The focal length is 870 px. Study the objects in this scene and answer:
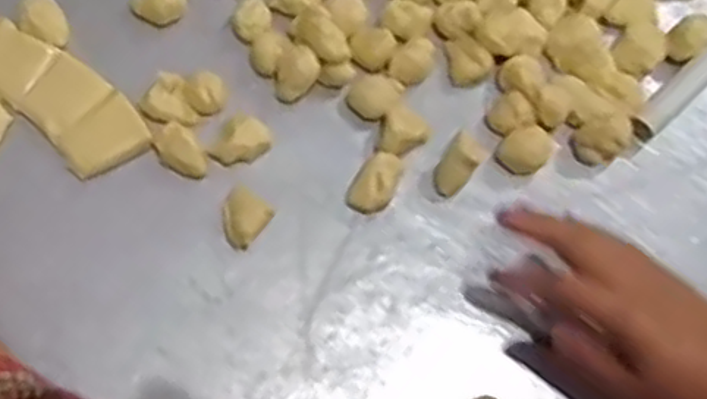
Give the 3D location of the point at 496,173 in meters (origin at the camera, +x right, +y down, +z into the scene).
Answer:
(0.092, -0.017, 0.583)

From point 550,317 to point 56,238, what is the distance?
30.6 cm

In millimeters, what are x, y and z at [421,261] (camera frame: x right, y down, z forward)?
(42, 39, 564)

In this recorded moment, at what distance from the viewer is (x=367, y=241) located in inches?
22.20

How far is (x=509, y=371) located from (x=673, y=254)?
0.134 metres

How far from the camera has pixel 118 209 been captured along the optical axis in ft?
1.819

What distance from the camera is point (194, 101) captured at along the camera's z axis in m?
0.571

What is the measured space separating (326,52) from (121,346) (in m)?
0.230

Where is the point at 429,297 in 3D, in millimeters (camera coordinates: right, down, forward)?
(46, 61, 559)

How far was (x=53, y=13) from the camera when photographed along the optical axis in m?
0.581

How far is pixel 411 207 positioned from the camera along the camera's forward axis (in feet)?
1.879

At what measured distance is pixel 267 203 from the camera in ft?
1.836

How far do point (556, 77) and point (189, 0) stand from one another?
0.849 ft

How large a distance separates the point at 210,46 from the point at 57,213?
16.2cm

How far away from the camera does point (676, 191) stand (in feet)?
1.963

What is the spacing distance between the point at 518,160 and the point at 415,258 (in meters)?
0.096

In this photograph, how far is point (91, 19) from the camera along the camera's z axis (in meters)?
0.607

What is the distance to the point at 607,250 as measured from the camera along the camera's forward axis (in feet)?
1.694
